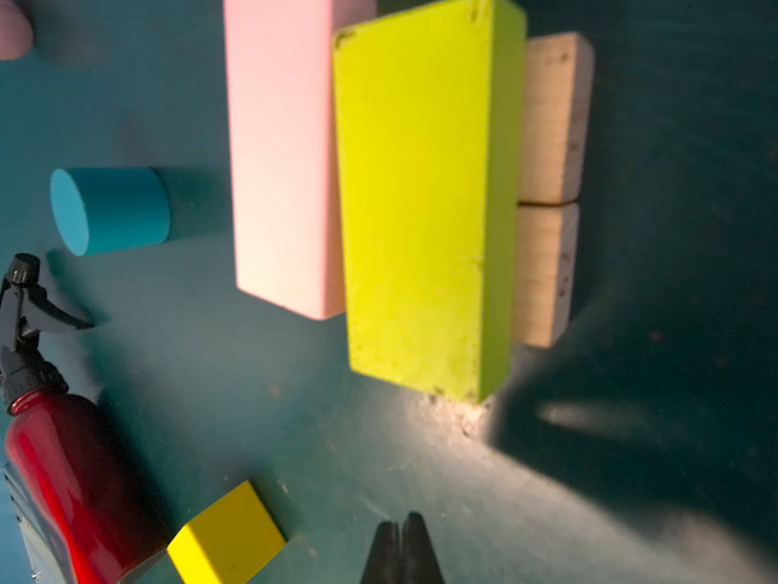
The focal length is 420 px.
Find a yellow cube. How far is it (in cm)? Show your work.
Location: (225, 546)
Edges: (200, 514), (249, 580)
Size in pixels = sqrt((249 - 200)^2 + (580 - 514)^2) = 82 px
Actual size ≈ 3.0 cm
Distance = focal length * actual size / size in pixels = 420 * 3.0 / 82 = 15.4 cm
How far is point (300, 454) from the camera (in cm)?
15.7
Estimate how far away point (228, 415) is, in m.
0.181
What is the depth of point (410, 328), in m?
0.077
